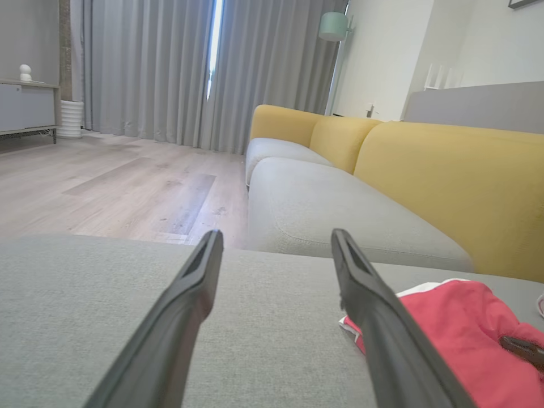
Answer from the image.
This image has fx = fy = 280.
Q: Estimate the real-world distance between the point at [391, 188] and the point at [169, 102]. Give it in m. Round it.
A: 3.1
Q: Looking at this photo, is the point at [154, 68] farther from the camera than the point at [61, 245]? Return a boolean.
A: True
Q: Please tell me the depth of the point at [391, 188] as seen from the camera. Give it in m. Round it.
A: 1.2
